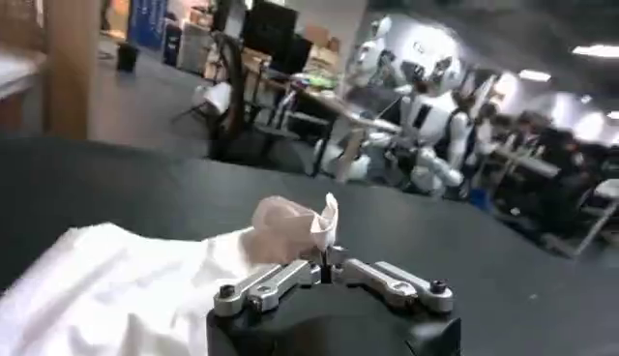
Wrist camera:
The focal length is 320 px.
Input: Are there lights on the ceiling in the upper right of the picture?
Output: Yes, several bright lights are visible on the ceiling there.
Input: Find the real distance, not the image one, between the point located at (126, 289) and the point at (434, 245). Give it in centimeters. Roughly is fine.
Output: About 47 cm
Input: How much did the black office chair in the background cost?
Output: The price of the chair cannot be determined from the photo.
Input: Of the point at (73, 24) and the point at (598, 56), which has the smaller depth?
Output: The point at (73, 24)
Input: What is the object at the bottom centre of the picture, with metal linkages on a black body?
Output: It is a robotic gripper.
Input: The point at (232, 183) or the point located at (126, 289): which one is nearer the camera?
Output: The point located at (126, 289)
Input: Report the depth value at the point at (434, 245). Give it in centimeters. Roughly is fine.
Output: About 56 cm
